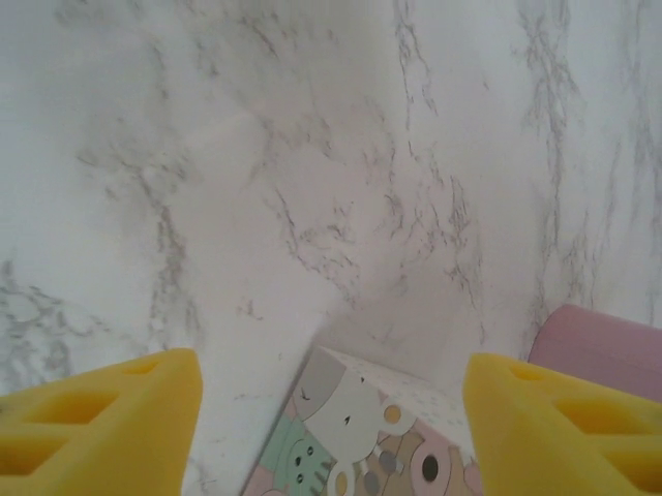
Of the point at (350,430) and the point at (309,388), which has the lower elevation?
the point at (309,388)
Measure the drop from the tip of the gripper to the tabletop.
approximately 106mm
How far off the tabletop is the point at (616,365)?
approximately 62mm
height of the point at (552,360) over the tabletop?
approximately 18mm
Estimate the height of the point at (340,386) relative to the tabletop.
approximately 34mm
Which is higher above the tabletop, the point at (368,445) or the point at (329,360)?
the point at (368,445)
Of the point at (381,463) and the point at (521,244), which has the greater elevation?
the point at (381,463)
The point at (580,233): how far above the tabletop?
approximately 0mm
